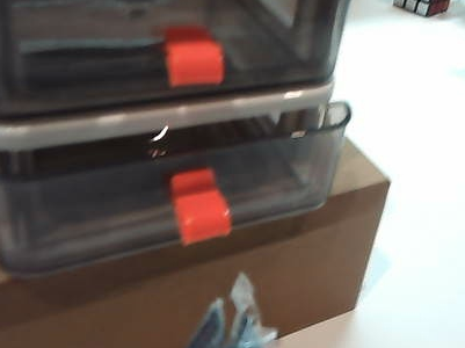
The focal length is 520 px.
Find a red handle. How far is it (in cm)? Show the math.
Position in the image: (202, 209)
Opposite edges: (191, 169), (208, 238)
Span in pixels = √((208 - 191)² + (238 - 169)²) = 71 px
Real span ≈ 2.6 cm
Depth = focal length × real span / span in pixels = 520 × 2.6 / 71 = 19.0 cm
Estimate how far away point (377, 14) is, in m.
0.740
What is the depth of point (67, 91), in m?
0.167
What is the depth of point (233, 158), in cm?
19.7
